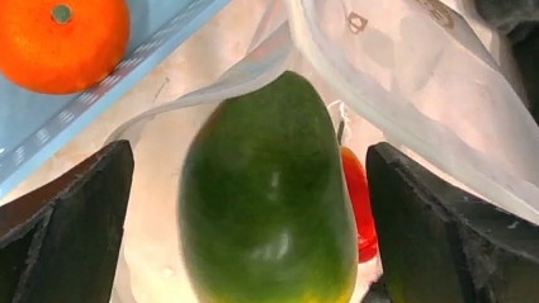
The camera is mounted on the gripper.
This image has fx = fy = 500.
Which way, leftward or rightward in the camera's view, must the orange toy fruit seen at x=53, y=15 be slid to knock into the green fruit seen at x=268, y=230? rightward
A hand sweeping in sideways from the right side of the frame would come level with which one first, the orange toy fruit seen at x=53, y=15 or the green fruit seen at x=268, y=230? the green fruit
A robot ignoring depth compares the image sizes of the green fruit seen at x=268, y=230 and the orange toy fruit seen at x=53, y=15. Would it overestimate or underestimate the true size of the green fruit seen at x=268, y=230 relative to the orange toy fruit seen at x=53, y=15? overestimate
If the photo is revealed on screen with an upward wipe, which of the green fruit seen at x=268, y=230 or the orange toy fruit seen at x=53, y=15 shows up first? the green fruit
